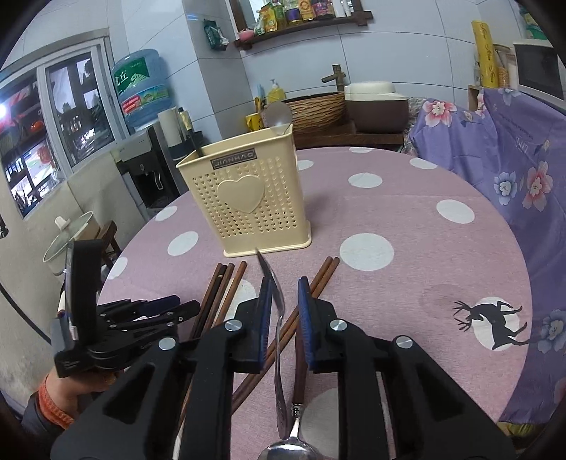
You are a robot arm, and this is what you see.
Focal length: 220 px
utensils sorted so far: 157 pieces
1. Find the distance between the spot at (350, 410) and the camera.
~38mm
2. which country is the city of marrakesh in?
marrakesh is in morocco.
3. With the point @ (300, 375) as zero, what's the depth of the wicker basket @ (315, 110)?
~570mm
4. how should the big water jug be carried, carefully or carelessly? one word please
carefully
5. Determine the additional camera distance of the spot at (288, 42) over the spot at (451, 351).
~734mm
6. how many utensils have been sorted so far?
157 pieces
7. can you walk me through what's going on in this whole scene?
a pinkish table with pale polka dots holds a cream perforated basket with a heart on it, plus some chopsticks and metal utensils. a black gripper reaches in from the bottom, and someone's hand is by a black device on the left. behind the table there's a tiled wall with a shelf, a water jug and a purple floral cloth off to the right.
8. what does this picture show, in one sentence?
it shows a polka-dot tabletop in a kitchen-like room with a cream basket, chopsticks and metal utensils on it, seen from above a black gripper.
